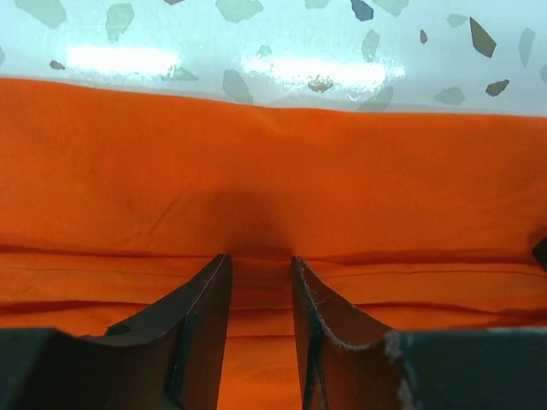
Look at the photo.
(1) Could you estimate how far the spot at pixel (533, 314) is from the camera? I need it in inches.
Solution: 7 in.
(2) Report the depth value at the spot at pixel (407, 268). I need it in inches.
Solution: 6 in.
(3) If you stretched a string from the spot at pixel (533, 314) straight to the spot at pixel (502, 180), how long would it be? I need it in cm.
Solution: 9 cm.
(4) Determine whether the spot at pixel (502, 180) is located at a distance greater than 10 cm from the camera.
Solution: Yes.
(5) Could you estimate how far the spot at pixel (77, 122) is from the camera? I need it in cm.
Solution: 12 cm.
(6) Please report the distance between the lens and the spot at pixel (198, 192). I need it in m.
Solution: 0.14 m.
